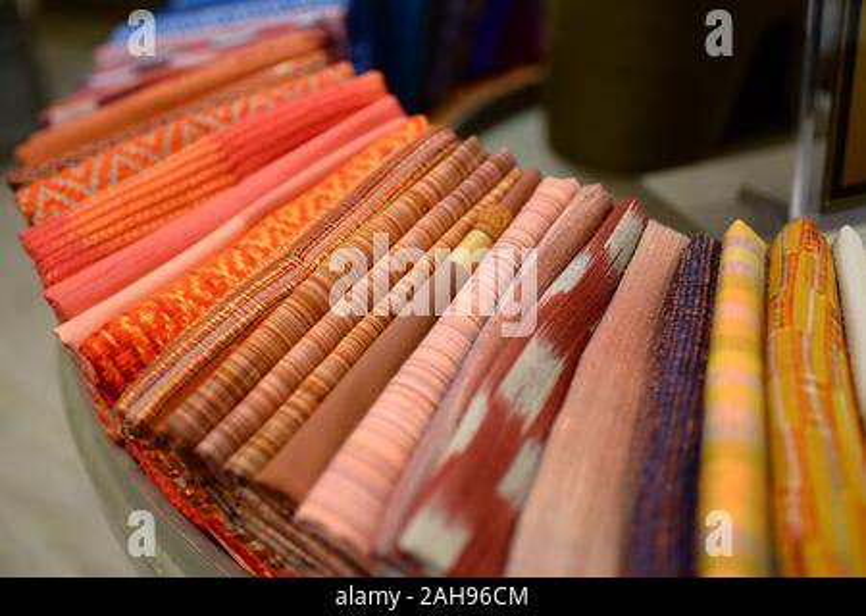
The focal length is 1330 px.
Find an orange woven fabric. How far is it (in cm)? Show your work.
Pixel: (187, 178)
Opposite edges: (33, 258), (380, 77)
Size in the image = sqrt((380 - 33)^2 + (258 - 77)^2) = 391 px
Real size: about 25.1 cm
Depth = focal length * real size / size in the image = 1330 * 25.1 / 391 = 85.4 cm
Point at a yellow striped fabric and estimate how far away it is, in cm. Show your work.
Pixel: (736, 418)
Opposite edges: (732, 572), (739, 222)
Size in the image = sqrt((739 - 732)^2 + (572 - 222)^2) = 350 px
Real size: about 15.7 cm
Depth = focal length * real size / size in the image = 1330 * 15.7 / 350 = 59.7 cm
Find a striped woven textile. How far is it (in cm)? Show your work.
Pixel: (420, 391)
Opposite edges: (324, 534), (555, 179)
Size in the image = sqrt((555 - 324)^2 + (534 - 179)^2) = 424 px
Real size: about 19.8 cm
Depth = focal length * real size / size in the image = 1330 * 19.8 / 424 = 62.1 cm
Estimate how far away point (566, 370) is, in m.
0.658
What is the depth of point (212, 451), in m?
0.619
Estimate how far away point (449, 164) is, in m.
0.798
